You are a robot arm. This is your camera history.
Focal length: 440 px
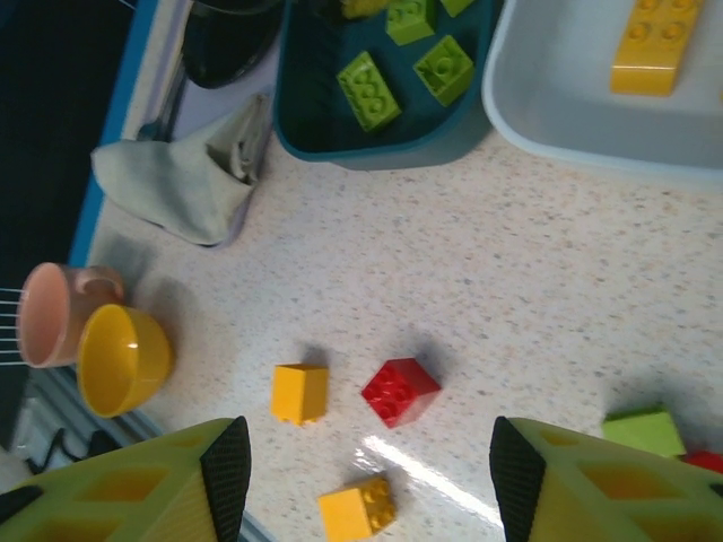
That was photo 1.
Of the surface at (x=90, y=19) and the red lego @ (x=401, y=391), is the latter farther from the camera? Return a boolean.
false
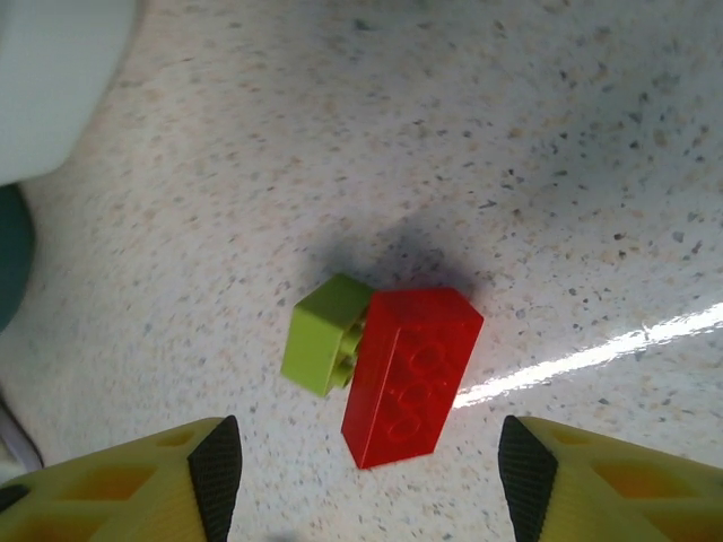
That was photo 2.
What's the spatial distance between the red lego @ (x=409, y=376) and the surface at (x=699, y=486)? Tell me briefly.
Looks like 0.087m.
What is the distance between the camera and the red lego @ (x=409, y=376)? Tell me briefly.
Somewhere near 0.142m.
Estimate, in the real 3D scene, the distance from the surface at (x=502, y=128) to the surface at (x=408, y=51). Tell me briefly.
0.037m
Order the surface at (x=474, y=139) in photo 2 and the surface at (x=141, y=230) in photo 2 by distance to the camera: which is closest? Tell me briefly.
Pretty sure it's the surface at (x=474, y=139) in photo 2.
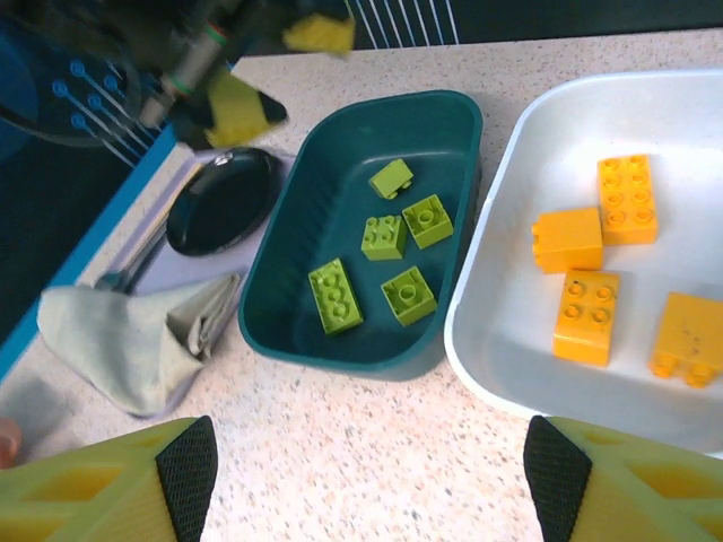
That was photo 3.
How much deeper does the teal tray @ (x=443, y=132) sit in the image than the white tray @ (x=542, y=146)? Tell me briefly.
By about 0.062m.
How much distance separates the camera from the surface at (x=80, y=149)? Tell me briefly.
Estimated at 0.614m.
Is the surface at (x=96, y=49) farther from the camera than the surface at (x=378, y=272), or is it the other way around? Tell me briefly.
The surface at (x=378, y=272) is more distant.
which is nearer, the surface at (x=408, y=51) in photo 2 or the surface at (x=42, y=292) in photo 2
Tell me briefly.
It looks like the surface at (x=408, y=51) in photo 2 is nearer.
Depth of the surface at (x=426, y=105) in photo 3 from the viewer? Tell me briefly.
About 0.377m from the camera.
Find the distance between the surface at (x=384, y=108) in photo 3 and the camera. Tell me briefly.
Looks like 0.395m.
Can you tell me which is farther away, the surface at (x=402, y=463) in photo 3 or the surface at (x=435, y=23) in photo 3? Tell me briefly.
The more distant is the surface at (x=435, y=23) in photo 3.
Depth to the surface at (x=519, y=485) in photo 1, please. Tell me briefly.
Looks like 0.078m.
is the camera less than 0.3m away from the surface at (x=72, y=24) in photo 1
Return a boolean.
false
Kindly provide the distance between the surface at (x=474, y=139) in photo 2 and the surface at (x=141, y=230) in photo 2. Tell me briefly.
0.164m
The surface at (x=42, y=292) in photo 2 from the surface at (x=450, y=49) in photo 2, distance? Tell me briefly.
I'd say 0.282m.
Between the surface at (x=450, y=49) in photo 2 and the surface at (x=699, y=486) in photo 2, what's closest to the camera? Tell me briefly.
It looks like the surface at (x=699, y=486) in photo 2 is nearer.
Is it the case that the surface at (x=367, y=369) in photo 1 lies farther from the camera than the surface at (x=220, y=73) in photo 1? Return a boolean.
false
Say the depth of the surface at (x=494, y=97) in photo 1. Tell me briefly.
Somewhere near 0.244m.
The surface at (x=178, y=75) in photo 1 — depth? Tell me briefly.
Depth: 0.519m.
